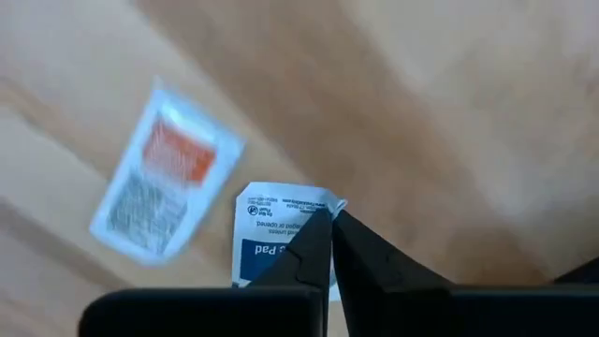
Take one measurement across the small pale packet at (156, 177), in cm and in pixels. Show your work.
Physical span ≈ 3.5 cm
Edge pixels: (121, 160), (210, 204)
Apparent span = √((210 - 121)² + (204 - 160)²) = 99 px
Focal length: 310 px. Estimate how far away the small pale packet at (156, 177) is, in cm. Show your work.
Depth = focal length × physical span / apparent span = 310 × 3.5 / 99 = 11.0 cm
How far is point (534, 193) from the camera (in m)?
0.11
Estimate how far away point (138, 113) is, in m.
0.10
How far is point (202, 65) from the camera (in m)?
0.10
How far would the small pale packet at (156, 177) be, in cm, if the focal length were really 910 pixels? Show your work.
Depth = focal length × physical span / apparent span = 910 × 3.5 / 99 = 32.2 cm
